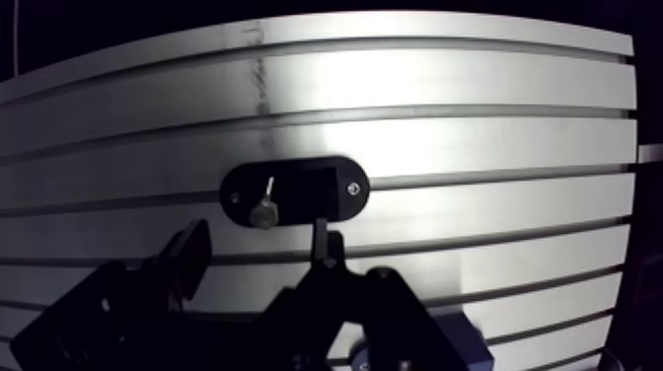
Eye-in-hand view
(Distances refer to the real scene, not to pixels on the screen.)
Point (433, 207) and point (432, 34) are 0.126 metres apart.
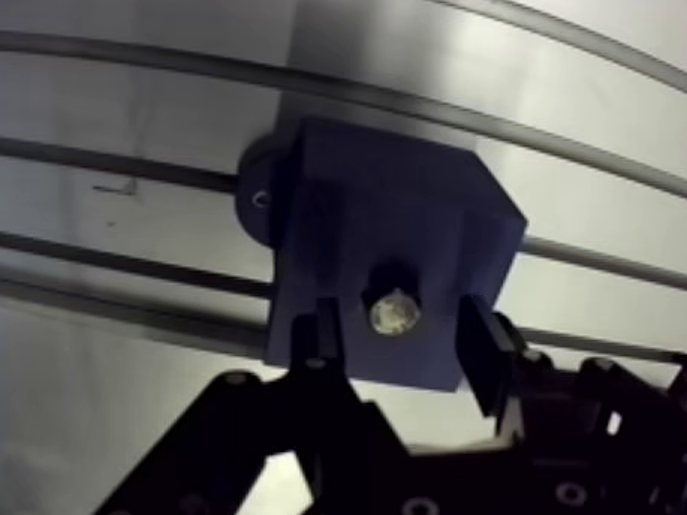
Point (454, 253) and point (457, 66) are 0.088 metres apart.
